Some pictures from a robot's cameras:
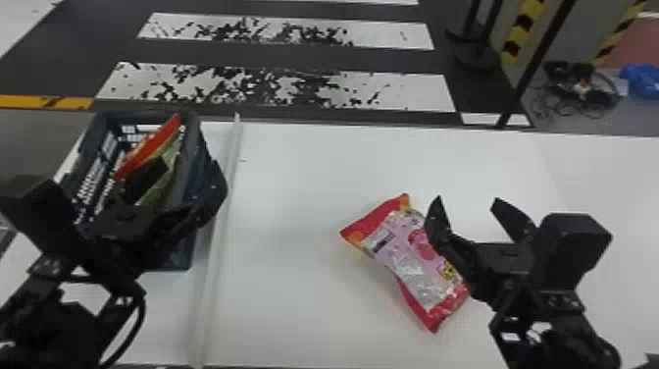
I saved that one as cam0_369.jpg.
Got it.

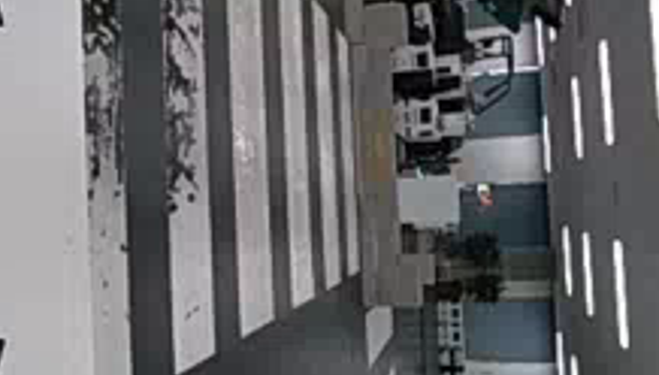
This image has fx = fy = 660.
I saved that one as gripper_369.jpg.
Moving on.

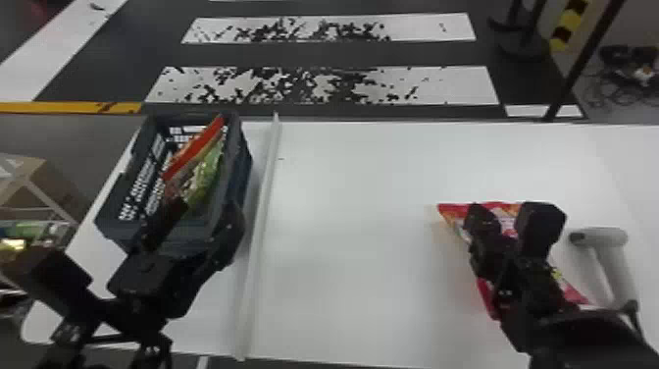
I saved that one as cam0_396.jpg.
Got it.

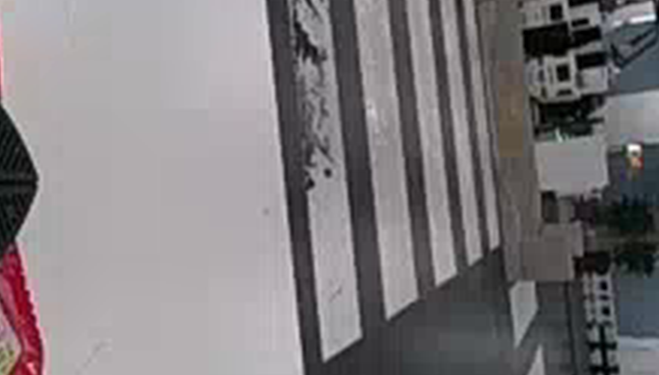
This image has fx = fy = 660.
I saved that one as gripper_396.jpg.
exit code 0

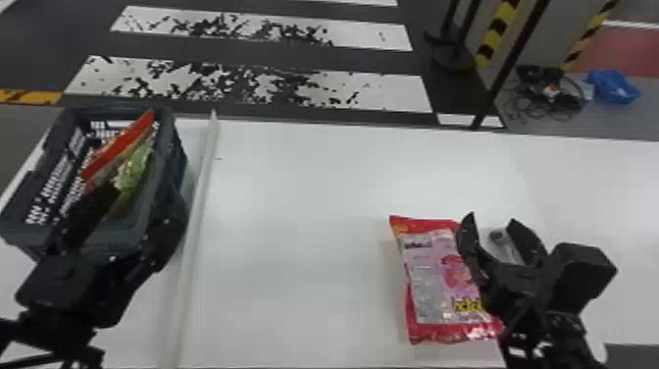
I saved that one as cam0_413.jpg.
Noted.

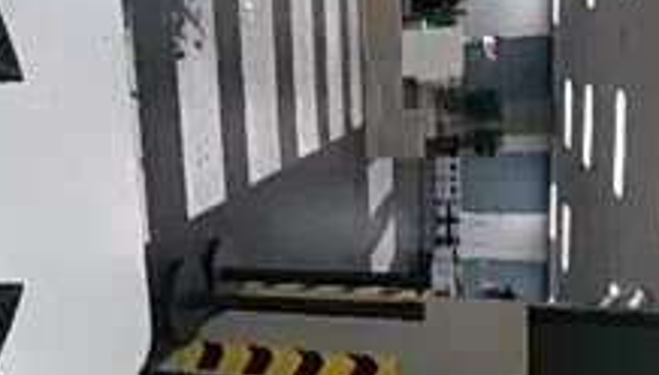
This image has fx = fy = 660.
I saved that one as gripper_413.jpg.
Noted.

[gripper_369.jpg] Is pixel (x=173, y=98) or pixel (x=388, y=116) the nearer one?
pixel (x=173, y=98)

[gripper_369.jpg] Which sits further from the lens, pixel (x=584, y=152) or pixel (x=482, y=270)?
pixel (x=482, y=270)

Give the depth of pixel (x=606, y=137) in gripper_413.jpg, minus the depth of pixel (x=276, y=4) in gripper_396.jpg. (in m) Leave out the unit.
6.9

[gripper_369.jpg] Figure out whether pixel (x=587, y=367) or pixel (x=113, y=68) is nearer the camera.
pixel (x=113, y=68)

